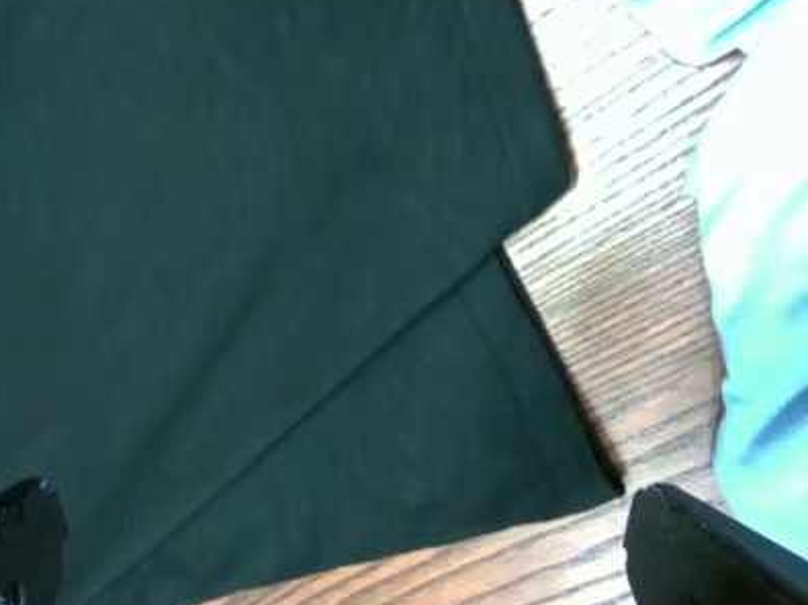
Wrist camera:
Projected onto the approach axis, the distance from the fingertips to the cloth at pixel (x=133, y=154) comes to 0.220 metres.
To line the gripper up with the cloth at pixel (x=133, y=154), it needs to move 0.095 metres left.
